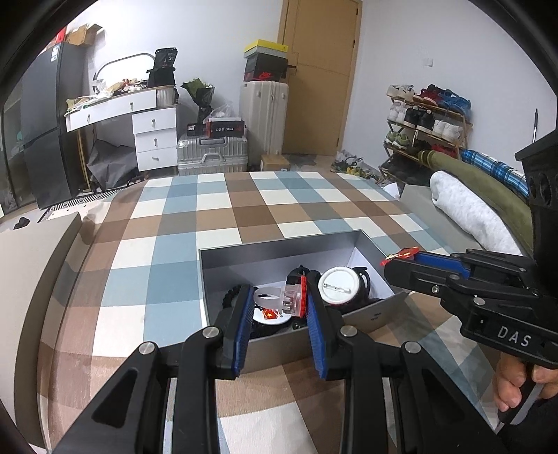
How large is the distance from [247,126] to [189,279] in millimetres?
1489

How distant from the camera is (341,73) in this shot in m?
1.730

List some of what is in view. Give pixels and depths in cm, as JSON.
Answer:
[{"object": "grey box", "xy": [279, 250], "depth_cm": 21.3}]

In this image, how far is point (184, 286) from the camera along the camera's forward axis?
22.2cm

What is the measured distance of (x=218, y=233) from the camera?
1.011 feet

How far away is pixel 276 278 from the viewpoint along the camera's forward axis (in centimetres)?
23.4

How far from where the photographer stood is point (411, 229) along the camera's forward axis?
1.275 feet

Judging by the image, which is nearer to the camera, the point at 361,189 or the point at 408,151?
the point at 361,189

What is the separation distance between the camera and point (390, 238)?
350mm

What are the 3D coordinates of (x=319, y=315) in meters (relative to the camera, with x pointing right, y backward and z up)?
(0.018, -0.089, -0.033)

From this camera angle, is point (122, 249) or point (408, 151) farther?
point (408, 151)

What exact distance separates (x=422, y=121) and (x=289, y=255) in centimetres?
143.6

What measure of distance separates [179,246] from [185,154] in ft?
3.842

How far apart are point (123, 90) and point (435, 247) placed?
1.889m

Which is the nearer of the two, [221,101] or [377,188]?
[377,188]

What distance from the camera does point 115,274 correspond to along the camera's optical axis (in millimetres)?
215

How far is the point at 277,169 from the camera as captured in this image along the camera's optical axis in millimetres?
1420

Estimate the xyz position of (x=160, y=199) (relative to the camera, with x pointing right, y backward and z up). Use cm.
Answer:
(-23.3, -37.2, 7.8)
